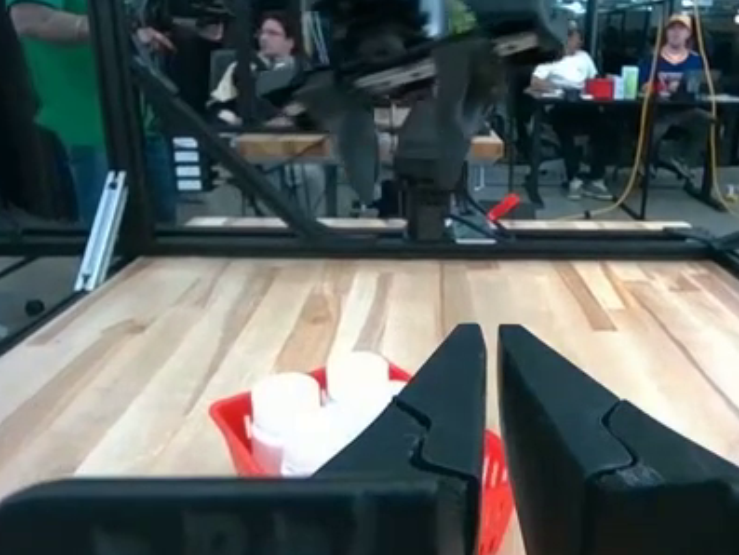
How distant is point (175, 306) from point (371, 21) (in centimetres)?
39.0

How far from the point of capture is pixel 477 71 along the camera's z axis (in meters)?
0.345

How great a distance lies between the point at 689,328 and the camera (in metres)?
0.549

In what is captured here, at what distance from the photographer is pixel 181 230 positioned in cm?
82.9

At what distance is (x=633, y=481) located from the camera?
5.4 centimetres

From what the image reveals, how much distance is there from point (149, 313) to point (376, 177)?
355 millimetres

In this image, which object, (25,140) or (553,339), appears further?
(25,140)

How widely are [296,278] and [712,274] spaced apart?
48.8 centimetres

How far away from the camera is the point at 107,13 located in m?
0.694

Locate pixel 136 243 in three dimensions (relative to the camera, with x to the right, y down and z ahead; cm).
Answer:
(-28.3, -4.4, 78.7)

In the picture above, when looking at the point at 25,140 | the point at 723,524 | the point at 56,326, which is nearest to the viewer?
the point at 723,524

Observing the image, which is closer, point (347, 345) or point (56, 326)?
point (347, 345)

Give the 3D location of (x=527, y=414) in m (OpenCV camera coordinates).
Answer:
(0.021, 0.018, 0.078)

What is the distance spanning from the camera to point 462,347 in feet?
0.306

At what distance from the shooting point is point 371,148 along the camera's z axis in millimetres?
366

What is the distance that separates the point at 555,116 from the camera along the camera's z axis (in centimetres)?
381.0

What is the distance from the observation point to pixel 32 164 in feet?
12.549

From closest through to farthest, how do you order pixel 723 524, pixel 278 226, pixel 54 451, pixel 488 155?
pixel 723 524 → pixel 54 451 → pixel 278 226 → pixel 488 155

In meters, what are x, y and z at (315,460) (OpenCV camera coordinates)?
(-0.024, 0.084, 0.288)

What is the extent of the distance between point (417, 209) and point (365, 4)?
41.8 cm

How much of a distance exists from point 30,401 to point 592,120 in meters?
3.934

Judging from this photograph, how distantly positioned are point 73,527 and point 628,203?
416.8cm

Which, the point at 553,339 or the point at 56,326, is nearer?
the point at 553,339
